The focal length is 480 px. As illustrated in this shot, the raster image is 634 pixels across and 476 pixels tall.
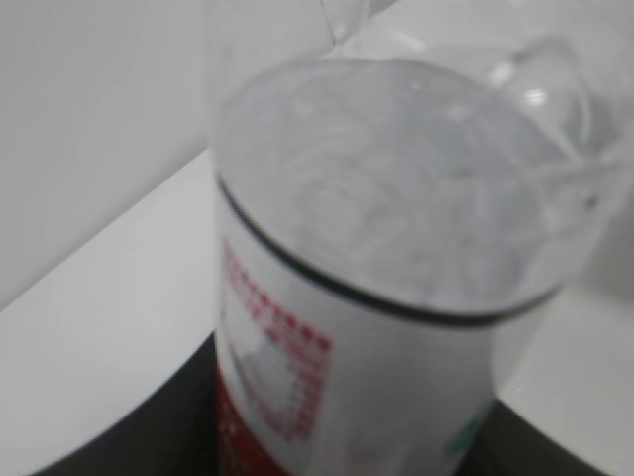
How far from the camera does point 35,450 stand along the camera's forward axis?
0.801 ft

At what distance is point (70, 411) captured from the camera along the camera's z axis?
0.258 metres

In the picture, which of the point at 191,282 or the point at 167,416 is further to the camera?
the point at 191,282

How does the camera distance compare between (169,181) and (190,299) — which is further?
(169,181)

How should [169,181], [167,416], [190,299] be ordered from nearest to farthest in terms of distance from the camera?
[167,416] < [190,299] < [169,181]

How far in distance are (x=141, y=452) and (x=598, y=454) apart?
18.2cm

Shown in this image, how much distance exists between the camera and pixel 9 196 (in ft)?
1.173

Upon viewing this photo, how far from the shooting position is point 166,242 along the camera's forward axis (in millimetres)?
347

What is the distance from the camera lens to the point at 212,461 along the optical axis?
0.249 feet

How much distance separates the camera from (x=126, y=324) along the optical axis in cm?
29.7

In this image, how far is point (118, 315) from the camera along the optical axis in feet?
0.998

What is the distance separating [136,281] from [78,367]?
0.210 ft

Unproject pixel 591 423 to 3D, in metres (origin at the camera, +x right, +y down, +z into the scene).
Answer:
(0.107, 0.078, 0.193)

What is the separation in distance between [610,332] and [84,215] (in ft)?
1.196

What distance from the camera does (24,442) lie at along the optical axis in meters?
0.249

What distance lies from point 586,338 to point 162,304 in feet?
0.759

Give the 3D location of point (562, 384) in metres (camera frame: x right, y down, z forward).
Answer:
(0.102, 0.067, 0.207)

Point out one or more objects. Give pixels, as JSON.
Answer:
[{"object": "bottle", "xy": [376, 249]}]
